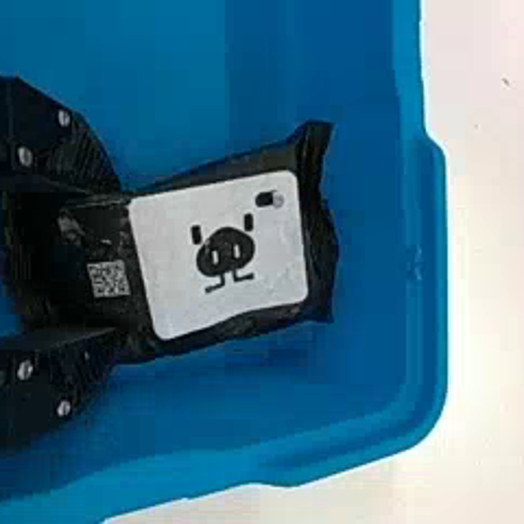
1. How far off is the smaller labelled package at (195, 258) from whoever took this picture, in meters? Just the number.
0.186
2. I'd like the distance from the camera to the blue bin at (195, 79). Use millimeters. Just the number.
221
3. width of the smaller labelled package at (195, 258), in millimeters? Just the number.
69
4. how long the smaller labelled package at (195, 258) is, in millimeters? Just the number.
118
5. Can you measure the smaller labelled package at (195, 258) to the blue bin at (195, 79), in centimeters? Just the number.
9.1
